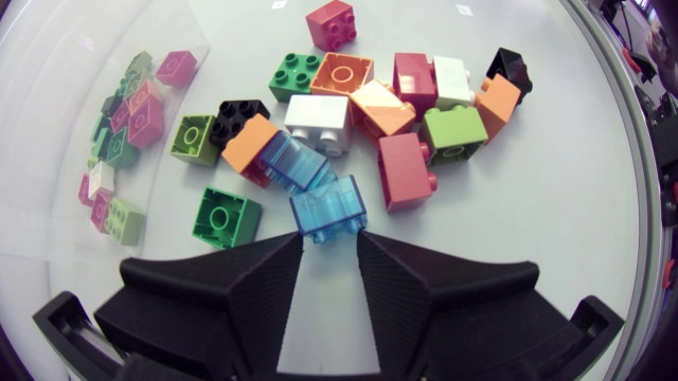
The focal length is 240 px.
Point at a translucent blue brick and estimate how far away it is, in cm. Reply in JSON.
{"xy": [328, 207], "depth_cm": 10.3}
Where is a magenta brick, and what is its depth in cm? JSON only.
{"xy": [177, 67], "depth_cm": 17.0}
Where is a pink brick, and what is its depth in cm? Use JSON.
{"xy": [146, 90], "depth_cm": 14.1}
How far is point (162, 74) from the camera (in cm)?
15.4
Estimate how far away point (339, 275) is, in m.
0.125
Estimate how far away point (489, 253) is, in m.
0.112
